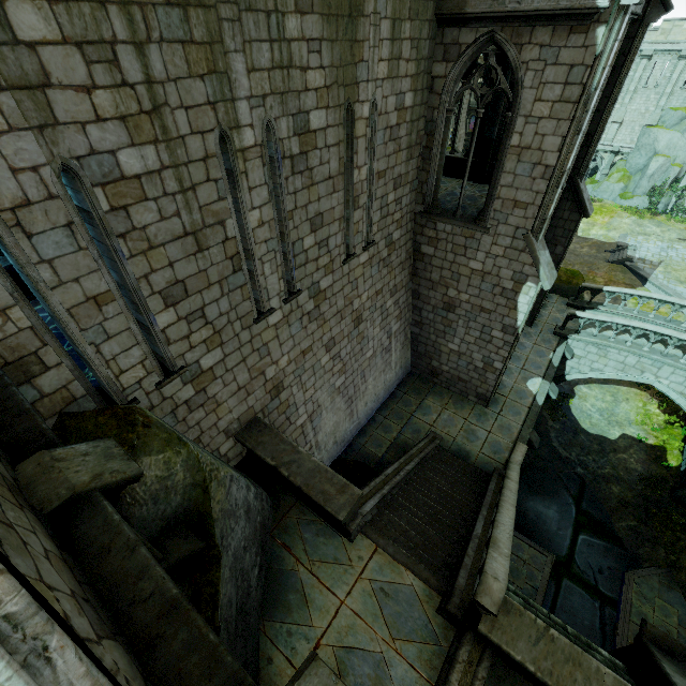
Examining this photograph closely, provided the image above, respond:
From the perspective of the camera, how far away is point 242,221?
6242 millimetres

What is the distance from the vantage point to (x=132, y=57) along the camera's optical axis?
4.02 m

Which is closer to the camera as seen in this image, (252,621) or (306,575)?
(252,621)

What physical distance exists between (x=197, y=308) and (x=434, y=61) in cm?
886

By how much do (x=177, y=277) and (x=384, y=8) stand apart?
6.77 m

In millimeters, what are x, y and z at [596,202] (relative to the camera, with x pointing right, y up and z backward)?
(30694, 17067, -41531)

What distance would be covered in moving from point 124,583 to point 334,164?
25.3ft

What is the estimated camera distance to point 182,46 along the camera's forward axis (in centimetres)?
439

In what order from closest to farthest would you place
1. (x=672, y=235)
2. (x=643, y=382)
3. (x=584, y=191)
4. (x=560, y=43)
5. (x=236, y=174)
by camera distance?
(x=236, y=174) → (x=560, y=43) → (x=584, y=191) → (x=643, y=382) → (x=672, y=235)

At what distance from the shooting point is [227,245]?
241 inches

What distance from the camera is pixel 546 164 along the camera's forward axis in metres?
8.73

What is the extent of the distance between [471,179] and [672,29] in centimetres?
3880

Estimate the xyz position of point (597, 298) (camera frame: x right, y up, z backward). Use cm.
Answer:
(2278, 398, -3069)

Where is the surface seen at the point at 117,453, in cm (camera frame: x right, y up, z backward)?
(-222, -109, -337)

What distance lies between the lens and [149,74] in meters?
4.22

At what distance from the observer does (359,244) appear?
9672mm

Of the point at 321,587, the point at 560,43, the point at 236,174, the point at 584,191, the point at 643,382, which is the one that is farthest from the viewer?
the point at 643,382

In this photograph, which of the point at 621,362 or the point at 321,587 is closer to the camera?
the point at 321,587

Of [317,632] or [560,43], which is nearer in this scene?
[317,632]

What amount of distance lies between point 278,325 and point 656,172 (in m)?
49.6

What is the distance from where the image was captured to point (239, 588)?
220 inches

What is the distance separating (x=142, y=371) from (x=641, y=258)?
43.3 metres

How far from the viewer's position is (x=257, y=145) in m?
5.82
